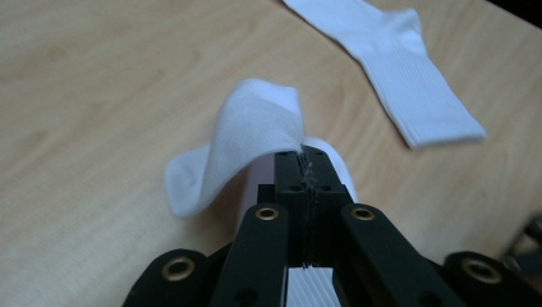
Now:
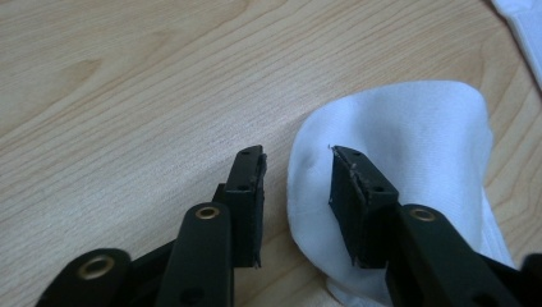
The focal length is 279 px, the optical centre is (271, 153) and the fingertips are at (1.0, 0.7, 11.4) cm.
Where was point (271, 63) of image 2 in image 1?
[183, 117]
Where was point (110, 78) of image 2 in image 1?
[55, 143]
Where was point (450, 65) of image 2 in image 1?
[319, 98]
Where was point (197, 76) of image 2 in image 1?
[125, 132]
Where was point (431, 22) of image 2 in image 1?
[303, 67]
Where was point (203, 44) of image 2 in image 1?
[129, 107]
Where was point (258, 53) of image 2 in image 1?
[174, 109]
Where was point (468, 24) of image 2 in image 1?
[331, 66]
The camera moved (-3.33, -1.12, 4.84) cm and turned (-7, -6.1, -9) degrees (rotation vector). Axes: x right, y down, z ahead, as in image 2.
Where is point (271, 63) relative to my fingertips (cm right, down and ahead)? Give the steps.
Match in image 1: (183, 117)
Lens distortion: small
With the camera's turn undone = (183, 117) rotated by (7, 6.1, 9) degrees = (222, 72)
Shift in x = 222 - 271 = -49 px
Pixels from centre = 222 - 271 = -49 px
Depth = (focal length × move right - pixels from centre × move ahead) / shift = (279 × (-3.33) - (-49) × 4.84) / (-49) = (-929.07 - (-237.16)) / (-49) = -691.91 / (-49) = 14.1 cm
Right of the camera = (x - centre x) × depth / focal length = (271 - 271) × 14.1 / 279 = 0.0 cm
Down from the camera = (y - centre y) × depth / focal length = (63 - 153) × 14.1 / 279 = -4.5 cm
Offset = (right, down, depth) - fingertips = (0.0, -4.5, 14.1) - (1.0, 0.7, 11.4) = (-1.0, -5.2, 2.7) cm
Between the fingers? no
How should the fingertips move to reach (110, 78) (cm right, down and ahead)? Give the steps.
Match in image 1: (55, 143)
Lens distortion: small
With the camera's turn undone = (55, 143) rotated by (7, 6.1, 9) degrees = (102, 81)
Shift in x = 102 - 110 = -8 px, too small to triangulate
Depth ≈ 12.4 cm
Right of the camera = (x - centre x) × depth / focal length = (110 - 271) × 12.4 / 279 = -7.2 cm
Down from the camera = (y - centre y) × depth / focal length = (78 - 153) × 12.4 / 279 = -3.3 cm
Offset = (right, down, depth) - fingertips = (-7.2, -3.3, 12.4) - (1.0, 0.7, 11.4) = (-8.2, -4.0, 1.0) cm
Between the fingers? no
